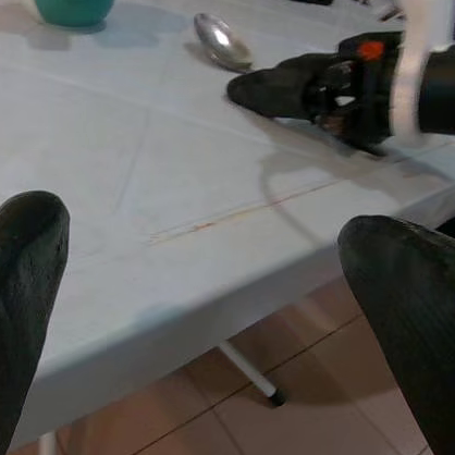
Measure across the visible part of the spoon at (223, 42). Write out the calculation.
Actual span ~ 2.6 cm
Edges: (208, 55), (233, 34)
Span in the image = sqrt((233 - 208)**2 + (55 - 34)**2) = 33 px
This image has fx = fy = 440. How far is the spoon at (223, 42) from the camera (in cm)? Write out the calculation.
Depth = focal length * actual span / span in the image = 440 * 2.6 / 33 = 34.7 cm
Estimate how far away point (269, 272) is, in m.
0.180
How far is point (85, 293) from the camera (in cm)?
15.2
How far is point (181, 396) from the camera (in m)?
0.902
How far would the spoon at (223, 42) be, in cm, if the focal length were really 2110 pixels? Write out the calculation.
Depth = focal length * actual span / span in the image = 2110 * 2.6 / 33 = 166.2 cm
